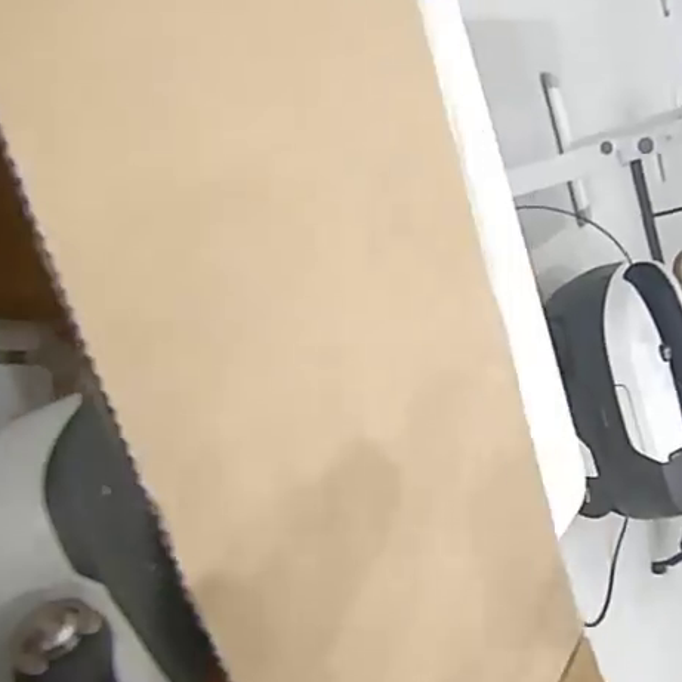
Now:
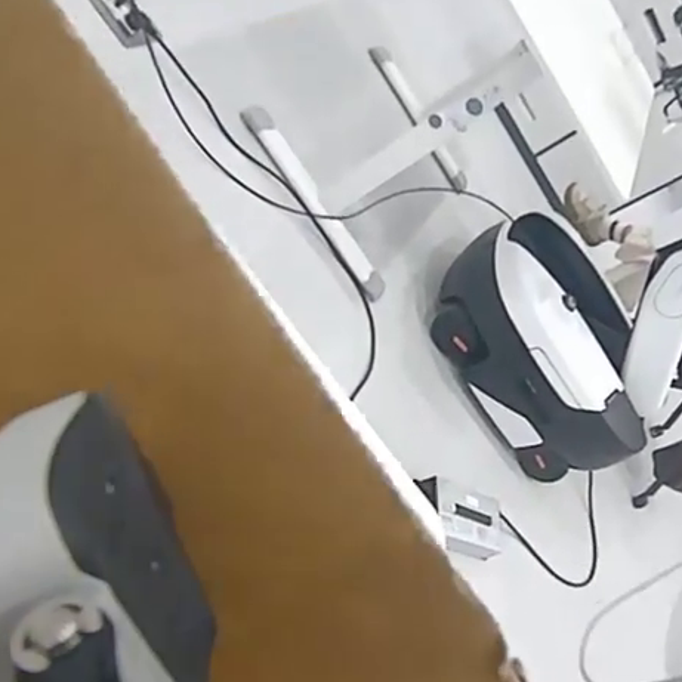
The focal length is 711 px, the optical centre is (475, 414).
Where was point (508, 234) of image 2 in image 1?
[624, 274]
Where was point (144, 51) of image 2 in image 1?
hidden
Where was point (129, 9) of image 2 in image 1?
out of view
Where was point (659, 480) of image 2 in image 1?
out of view
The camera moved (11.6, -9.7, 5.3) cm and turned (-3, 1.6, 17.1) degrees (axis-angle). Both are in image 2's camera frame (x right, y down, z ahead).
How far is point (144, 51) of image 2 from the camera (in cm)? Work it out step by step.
Same point in image 1: hidden, so can't triangulate
Depth: about 130.7 cm
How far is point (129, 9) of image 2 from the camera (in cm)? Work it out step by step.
Same point in image 1: out of view, so can't triangulate
Depth: about 131.0 cm
